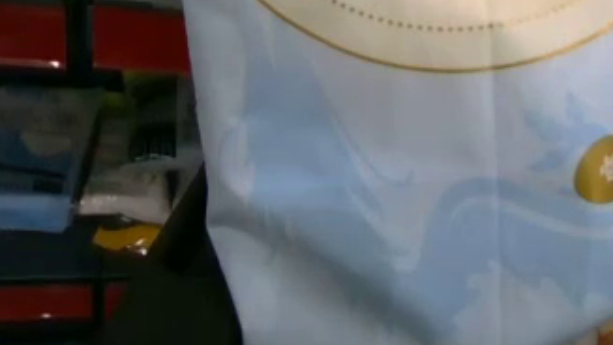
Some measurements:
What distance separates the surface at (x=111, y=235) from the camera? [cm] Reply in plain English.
The surface at (x=111, y=235) sits about 74.0 cm away.
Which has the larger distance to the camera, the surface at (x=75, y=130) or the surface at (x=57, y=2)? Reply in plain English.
The surface at (x=75, y=130) is further.
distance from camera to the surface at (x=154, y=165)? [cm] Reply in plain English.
It's about 73.4 cm away.
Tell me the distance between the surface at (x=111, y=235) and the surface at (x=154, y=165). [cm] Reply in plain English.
I'd say 9.1 cm.
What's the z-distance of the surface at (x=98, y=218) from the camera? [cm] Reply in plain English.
I'd estimate 73.8 cm.
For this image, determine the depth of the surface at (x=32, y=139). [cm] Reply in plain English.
Close to 74.0 cm.
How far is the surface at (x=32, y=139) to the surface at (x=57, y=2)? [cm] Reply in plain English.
Around 39.0 cm, point to point.
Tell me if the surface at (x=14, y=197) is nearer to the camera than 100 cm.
yes
